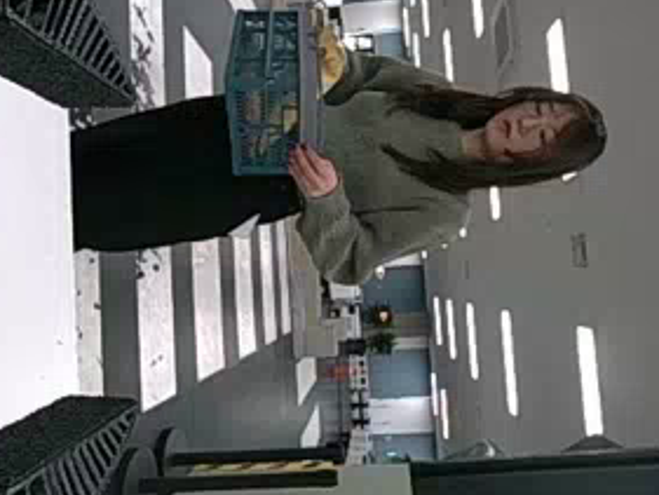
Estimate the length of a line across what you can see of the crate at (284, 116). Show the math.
Actual size ~ 16.9 cm
Edge pixels: (225, 95), (317, 90)
Size in the image = sqrt((317 - 225)**2 + (95 - 90)**2) = 92 px
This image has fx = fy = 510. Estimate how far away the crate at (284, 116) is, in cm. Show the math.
Distance = focal length * actual size / size in the image = 510 * 16.9 / 92 = 93.7 cm
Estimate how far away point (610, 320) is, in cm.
350.2
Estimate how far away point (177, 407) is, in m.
2.74
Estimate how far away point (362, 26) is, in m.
10.20
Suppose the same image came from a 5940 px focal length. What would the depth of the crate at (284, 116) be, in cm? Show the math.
Distance = focal length * actual size / size in the image = 5940 * 16.9 / 92 = 1091.2 cm
